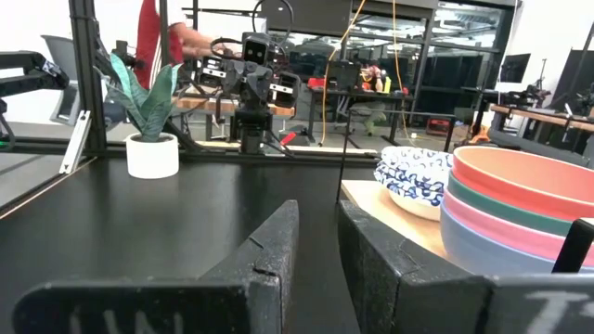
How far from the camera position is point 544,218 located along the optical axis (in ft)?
0.740

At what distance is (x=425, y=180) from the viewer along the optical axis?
1.330 feet

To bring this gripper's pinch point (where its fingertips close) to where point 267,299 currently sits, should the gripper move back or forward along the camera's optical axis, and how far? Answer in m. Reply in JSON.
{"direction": "back", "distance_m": 0.065}

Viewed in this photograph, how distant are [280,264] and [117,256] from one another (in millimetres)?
381

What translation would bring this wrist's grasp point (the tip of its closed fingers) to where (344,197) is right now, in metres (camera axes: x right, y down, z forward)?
(0.080, 0.036, 0.477)

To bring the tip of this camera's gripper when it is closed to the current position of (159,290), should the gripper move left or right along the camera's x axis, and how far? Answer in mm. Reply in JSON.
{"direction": "left", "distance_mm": 27}

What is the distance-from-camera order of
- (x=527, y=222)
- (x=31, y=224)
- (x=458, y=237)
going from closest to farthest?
(x=527, y=222), (x=458, y=237), (x=31, y=224)

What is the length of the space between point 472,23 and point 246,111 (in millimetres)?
5118

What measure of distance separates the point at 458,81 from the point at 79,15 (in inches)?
198.11

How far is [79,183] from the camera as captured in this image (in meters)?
0.555

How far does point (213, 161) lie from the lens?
735mm

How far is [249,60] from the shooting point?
0.582 metres

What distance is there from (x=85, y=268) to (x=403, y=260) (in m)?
0.393

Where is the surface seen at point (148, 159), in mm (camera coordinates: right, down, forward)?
(-294, -19, 597)

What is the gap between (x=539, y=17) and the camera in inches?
162.43

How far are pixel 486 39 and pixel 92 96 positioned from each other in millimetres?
5445

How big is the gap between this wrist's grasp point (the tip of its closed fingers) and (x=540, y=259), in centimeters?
22.0

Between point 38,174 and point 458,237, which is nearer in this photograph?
point 458,237

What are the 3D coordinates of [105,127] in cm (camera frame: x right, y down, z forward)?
(-46.1, -9.9, 72.3)

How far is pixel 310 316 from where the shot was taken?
1.004 feet

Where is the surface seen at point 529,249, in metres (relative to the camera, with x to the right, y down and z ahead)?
(0.181, 0.063, 0.235)

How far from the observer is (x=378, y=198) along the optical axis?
50.2 cm

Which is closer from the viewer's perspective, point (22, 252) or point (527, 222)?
point (527, 222)

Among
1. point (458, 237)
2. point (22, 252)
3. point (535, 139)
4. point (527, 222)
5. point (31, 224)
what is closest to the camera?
point (527, 222)

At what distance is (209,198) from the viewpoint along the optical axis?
1.776 ft

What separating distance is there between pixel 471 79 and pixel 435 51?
0.717m

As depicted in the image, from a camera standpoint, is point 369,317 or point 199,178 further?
point 199,178
